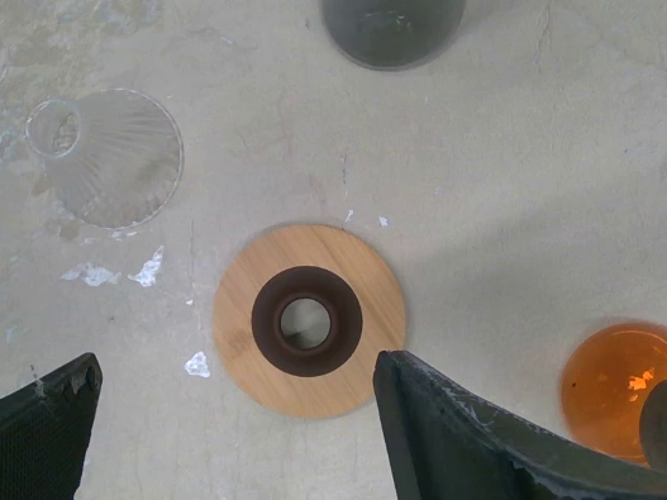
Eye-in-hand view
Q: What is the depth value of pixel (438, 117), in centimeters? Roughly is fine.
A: 35 centimeters.
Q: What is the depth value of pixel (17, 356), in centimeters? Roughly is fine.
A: 35 centimeters.
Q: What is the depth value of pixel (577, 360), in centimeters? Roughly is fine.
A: 34 centimeters.
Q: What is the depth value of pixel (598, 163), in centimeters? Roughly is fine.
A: 35 centimeters.
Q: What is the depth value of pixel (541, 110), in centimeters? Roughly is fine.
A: 35 centimeters.
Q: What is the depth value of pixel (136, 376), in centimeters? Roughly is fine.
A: 35 centimeters.
